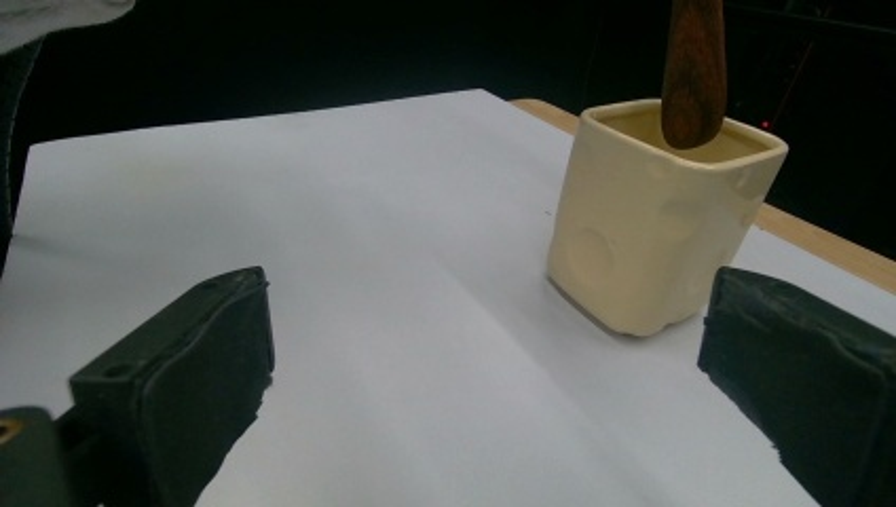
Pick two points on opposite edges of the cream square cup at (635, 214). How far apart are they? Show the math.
Real span ≈ 9.6 cm
Edges: (561, 195), (741, 243)
Apparent span = √((741 − 561)² + (243 − 195)²) = 186 px
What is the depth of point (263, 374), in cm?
8.3
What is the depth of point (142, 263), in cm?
29.0
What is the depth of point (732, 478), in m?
0.195
